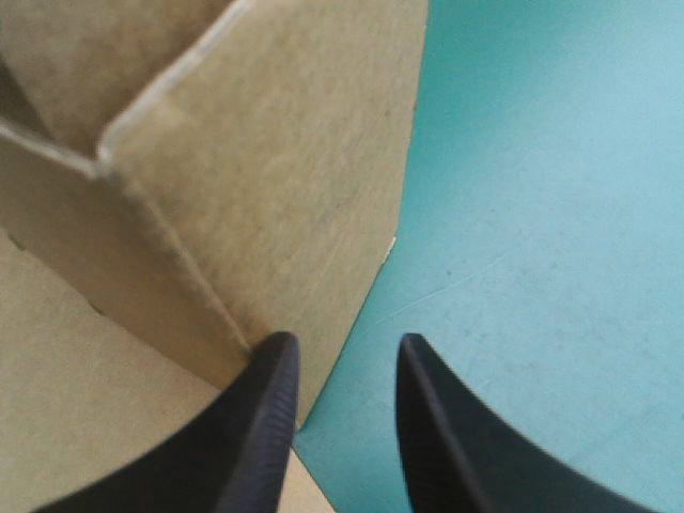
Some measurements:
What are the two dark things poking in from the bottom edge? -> The gripper's fingers.
Tell me the distance between the camera and pixel (301, 248). Report lengths in centimetres. -> 12.0 centimeters
Is pixel (301, 208) nearer to the camera than the spot at (535, 214), or the other way round? -> pixel (301, 208)
Estimate the real-world distance between the spot at (535, 214) and pixel (308, 484). Report lengths in centimetres. -> 15.6 centimeters
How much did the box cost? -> The photo can't tell that.
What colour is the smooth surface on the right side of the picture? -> It is a teal or blue-green colour.
Give me the range from the camera to pixel (679, 416). Report lengths in centimetres. -> 21.3 centimeters
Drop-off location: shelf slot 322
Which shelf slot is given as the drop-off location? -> The drop-off location is shelf slot 322.
